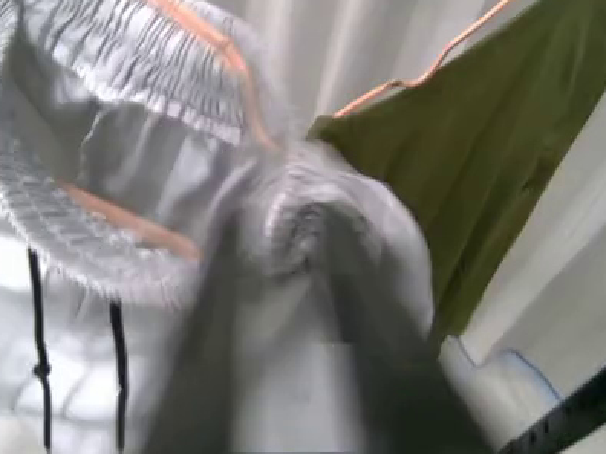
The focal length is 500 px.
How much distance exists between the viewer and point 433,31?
1037 mm

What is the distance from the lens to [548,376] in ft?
4.52

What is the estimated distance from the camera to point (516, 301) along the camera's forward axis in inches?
49.05

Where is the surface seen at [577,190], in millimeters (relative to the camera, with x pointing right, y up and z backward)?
(551, 74, -1073)

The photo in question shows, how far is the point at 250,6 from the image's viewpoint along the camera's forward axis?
3.947ft

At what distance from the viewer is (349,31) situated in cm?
109.6

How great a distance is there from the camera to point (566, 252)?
1.12 metres

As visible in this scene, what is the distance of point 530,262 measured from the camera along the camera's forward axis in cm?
118.8

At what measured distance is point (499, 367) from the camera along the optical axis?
1394 millimetres

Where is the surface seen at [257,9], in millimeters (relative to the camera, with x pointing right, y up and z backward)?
(-113, 528, -1198)

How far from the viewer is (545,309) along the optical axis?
49.18 inches
